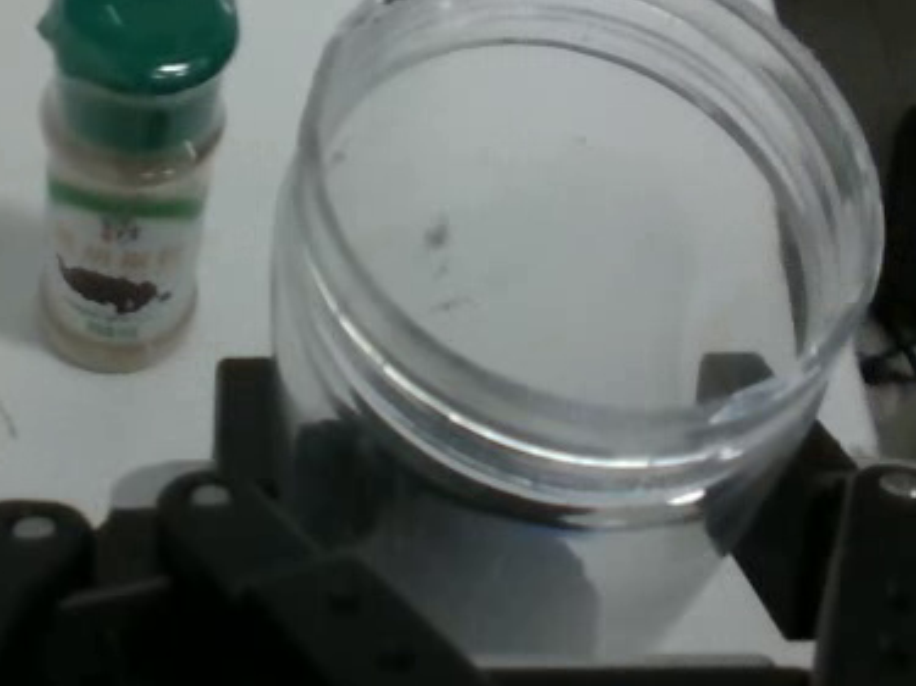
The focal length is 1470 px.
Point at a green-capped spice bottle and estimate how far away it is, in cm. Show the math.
Location: (138, 25)
Endpoints: (50, 159), (208, 159)
Size in the image = 208 - 50 = 158 px
True size: about 3.2 cm
Depth = focal length * true size / size in the image = 1470 * 3.2 / 158 = 29.8 cm
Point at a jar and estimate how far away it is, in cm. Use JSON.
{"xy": [653, 159], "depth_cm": 18.4}
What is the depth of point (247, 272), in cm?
36.7
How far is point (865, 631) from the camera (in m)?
0.117
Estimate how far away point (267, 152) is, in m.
0.389
